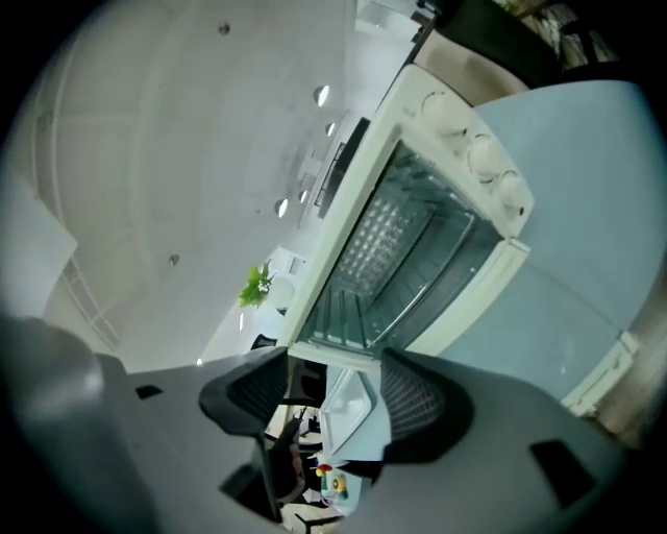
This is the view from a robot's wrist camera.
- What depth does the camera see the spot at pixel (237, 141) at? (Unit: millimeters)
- Looks like 2355 millimeters.
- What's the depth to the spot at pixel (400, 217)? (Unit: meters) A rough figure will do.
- It's 0.38 meters away.
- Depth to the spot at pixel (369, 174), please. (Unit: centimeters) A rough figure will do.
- The spot at pixel (369, 174) sits about 13 centimeters away.
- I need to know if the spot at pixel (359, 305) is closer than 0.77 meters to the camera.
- yep
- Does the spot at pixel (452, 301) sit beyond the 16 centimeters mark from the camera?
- yep
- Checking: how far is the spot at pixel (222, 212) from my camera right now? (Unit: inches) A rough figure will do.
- Its depth is about 119 inches.
